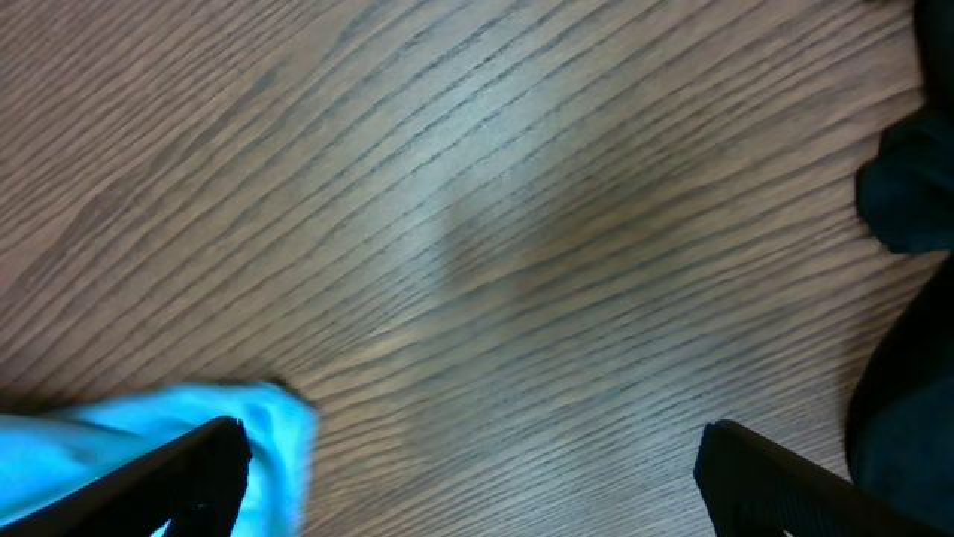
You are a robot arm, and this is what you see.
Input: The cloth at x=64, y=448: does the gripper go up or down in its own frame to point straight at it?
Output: down
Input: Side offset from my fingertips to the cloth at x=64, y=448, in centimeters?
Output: 20.0 centimeters left
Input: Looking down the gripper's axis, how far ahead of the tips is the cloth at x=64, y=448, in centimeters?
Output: 10.3 centimeters
